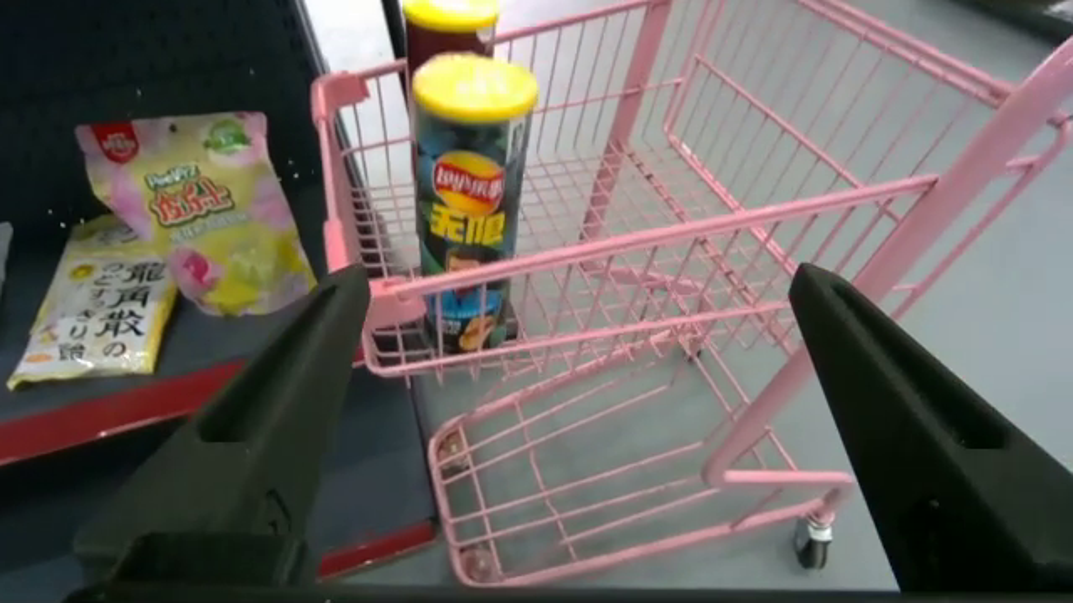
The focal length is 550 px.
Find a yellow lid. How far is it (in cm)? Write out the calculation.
Position in the image: (475, 89)
Endpoints: (413, 88), (537, 88)
Size in pixels = 537 - 413 = 124 px
Actual size ≈ 6.4 cm
Distance from the camera = focal length × actual size / size in pixels = 550 × 6.4 / 124 = 28.4 cm
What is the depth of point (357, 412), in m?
0.955
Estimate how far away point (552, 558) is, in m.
0.868
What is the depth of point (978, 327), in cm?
127.7
